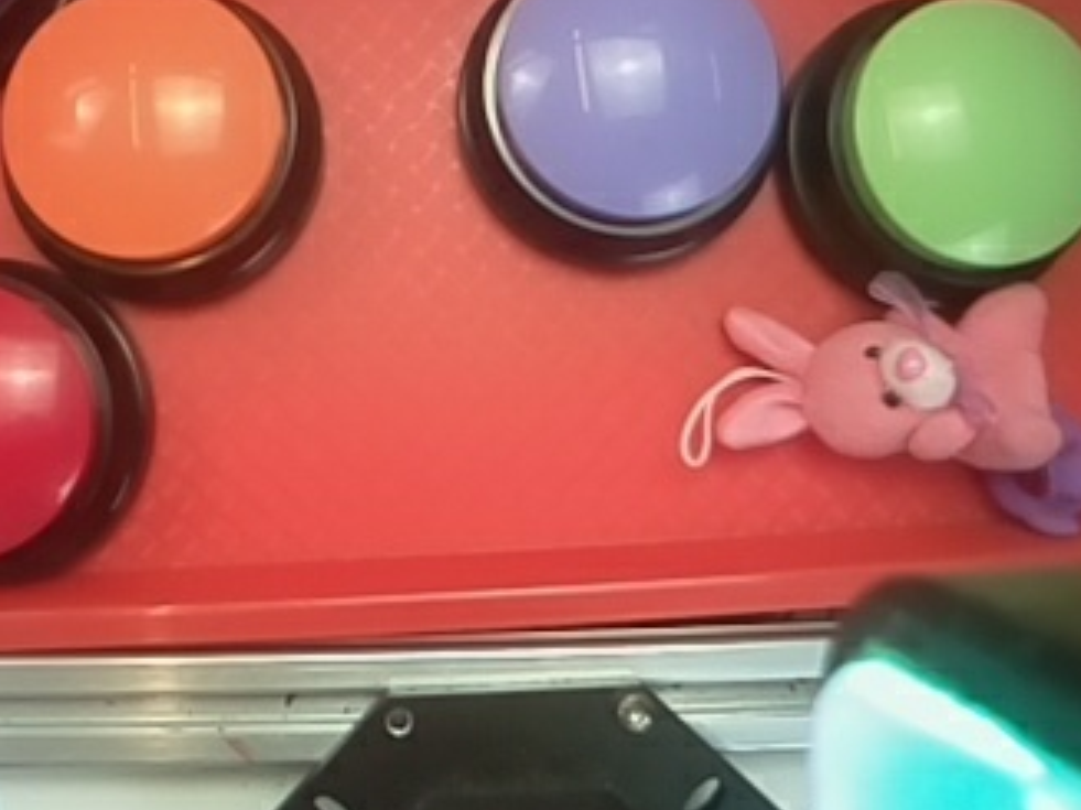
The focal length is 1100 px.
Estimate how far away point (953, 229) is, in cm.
27.1
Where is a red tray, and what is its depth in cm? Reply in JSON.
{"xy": [408, 550], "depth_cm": 29.2}
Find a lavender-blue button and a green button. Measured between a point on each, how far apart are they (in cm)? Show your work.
Lavender-blue button: pixel (639, 81), depth ≈ 27.2 cm
Green button: pixel (983, 130), depth ≈ 26.8 cm
Difference across the image ≈ 8.7 cm
Depth difference = 27.2 − 26.8 = 0.4 cm
Distance = √(difference across the image² + depth difference²) = √(8.7² + 0.4²) = 8.7 cm
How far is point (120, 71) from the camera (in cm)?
27.0
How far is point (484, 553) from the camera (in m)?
0.292
